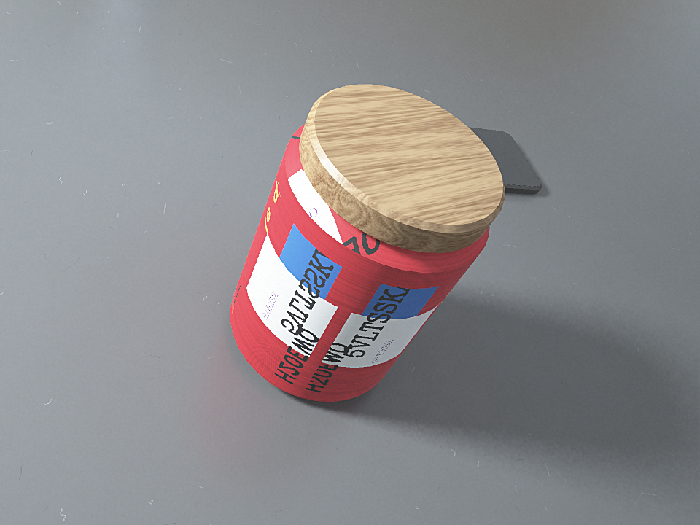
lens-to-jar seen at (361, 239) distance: 21.4 cm
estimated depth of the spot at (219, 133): 39.6 cm
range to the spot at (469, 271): 39.7 cm
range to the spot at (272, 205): 24.3 cm
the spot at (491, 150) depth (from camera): 48.8 cm
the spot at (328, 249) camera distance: 21.9 cm
